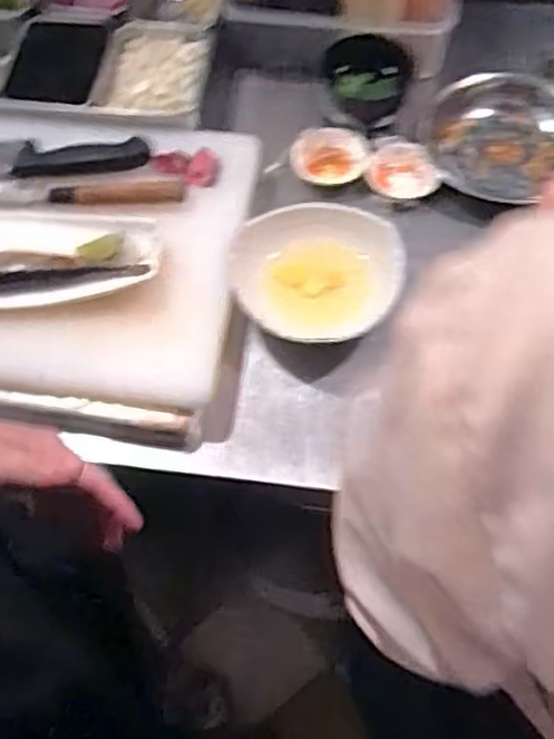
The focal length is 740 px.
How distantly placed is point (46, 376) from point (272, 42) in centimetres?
43.8

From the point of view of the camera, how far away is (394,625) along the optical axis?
309mm

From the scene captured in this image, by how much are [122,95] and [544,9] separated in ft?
1.626

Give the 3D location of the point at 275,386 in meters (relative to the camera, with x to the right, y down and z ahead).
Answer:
(-0.002, 0.015, 0.663)

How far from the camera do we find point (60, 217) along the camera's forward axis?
2.224ft

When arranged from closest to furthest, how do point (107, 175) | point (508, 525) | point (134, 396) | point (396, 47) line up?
point (508, 525), point (134, 396), point (107, 175), point (396, 47)

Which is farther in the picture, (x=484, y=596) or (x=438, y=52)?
(x=438, y=52)

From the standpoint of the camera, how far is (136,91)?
2.495 feet

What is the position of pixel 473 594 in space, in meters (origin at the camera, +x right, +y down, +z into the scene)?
(0.057, 0.066, 0.222)

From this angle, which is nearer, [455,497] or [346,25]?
[455,497]

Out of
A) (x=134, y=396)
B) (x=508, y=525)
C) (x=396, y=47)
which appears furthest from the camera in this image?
(x=396, y=47)

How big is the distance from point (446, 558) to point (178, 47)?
70.9 centimetres

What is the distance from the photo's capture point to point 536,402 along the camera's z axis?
0.187 meters

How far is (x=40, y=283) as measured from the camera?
64.1 cm

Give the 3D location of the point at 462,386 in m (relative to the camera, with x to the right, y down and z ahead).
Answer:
(0.049, 0.004, 0.202)

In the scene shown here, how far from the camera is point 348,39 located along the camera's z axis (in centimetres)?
76.8

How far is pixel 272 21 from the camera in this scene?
0.774 m

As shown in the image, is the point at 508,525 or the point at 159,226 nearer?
the point at 508,525

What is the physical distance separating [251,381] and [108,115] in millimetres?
312

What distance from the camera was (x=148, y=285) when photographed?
648mm

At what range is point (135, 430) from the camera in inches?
24.96

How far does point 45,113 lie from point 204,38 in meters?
0.193

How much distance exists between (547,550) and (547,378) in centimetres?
4.9
